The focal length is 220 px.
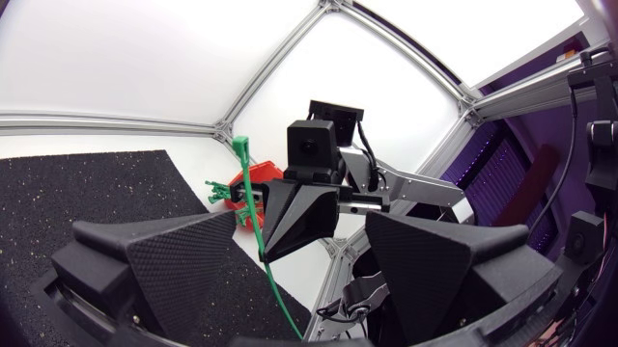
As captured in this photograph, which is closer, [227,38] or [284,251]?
[284,251]

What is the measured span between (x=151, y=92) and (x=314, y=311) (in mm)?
736

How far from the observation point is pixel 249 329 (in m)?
0.302

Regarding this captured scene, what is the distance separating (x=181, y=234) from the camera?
0.220 feet

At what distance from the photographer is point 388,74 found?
0.725 m

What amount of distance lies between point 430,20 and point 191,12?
0.663 metres

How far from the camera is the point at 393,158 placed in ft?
2.424

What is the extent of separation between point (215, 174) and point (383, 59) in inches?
28.71

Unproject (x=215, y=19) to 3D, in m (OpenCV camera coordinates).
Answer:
(-0.239, -0.392, 0.502)

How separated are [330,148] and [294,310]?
1.350ft

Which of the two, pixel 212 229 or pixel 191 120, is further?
pixel 191 120

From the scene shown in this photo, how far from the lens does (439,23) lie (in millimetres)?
443

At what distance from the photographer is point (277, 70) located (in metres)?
0.846

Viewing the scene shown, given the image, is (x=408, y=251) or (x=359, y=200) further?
(x=359, y=200)

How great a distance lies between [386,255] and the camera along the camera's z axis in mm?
89

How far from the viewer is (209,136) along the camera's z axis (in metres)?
0.843

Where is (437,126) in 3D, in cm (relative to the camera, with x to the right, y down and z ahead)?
(50.6, -11.1, 68.3)

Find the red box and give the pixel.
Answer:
(269, 172)
